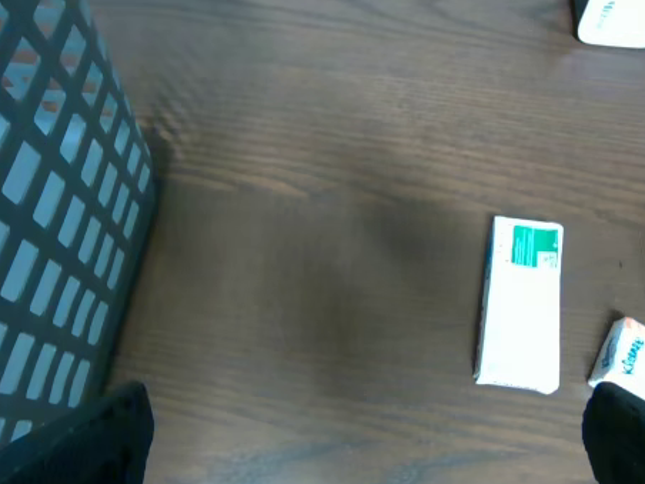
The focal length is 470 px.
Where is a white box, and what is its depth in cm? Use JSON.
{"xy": [517, 363], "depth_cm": 30.4}
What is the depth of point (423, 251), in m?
0.363
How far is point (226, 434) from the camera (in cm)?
30.5
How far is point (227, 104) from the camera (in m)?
0.418
